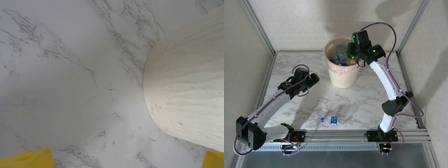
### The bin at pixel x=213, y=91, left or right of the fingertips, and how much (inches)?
About 3.7 inches right, I think.

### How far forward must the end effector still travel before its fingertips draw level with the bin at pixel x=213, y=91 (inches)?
The bin at pixel x=213, y=91: 4.5 inches.

